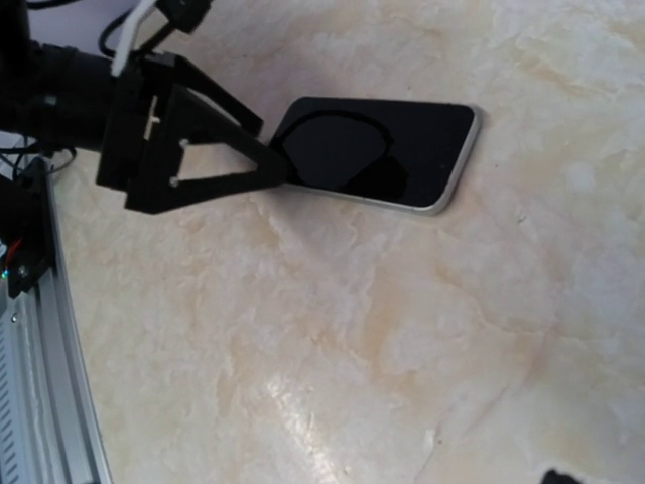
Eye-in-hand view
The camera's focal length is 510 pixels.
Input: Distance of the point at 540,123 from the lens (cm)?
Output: 26.4 cm
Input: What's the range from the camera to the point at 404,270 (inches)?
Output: 10.6 in
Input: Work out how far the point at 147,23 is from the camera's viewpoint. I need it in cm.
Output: 60.5 cm
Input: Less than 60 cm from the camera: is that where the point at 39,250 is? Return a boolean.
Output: true
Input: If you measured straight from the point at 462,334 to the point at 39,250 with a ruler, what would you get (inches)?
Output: 16.5 in
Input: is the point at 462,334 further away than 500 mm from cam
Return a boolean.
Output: false
